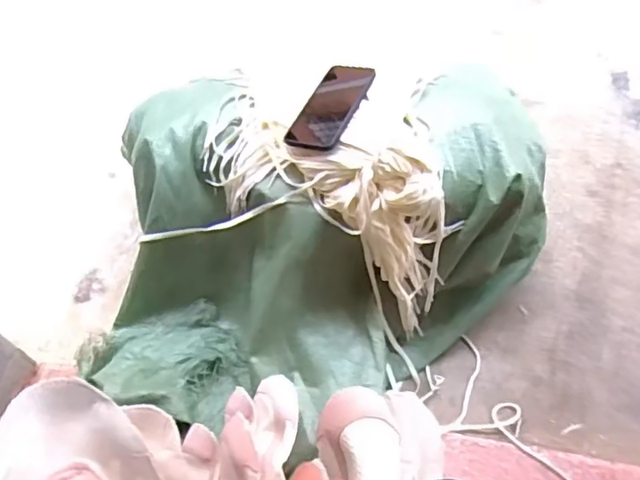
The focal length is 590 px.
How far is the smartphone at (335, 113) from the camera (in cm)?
85.9
